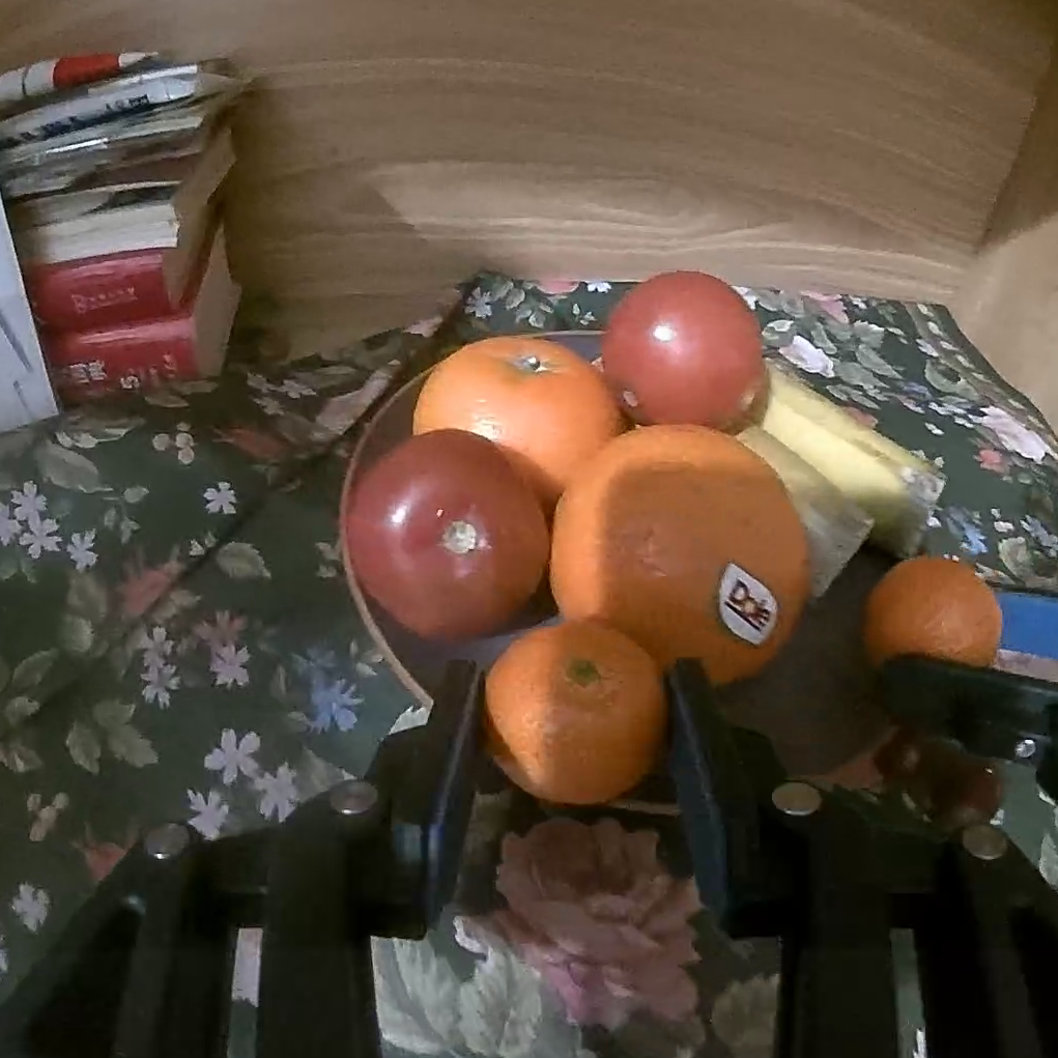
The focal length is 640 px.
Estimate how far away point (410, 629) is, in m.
0.150
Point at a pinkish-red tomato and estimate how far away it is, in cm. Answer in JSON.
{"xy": [448, 532], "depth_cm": 13.4}
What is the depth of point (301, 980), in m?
0.046
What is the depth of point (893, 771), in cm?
15.6
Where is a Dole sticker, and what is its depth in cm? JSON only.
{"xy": [746, 606], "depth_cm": 13.3}
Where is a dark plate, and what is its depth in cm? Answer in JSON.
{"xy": [810, 699], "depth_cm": 16.4}
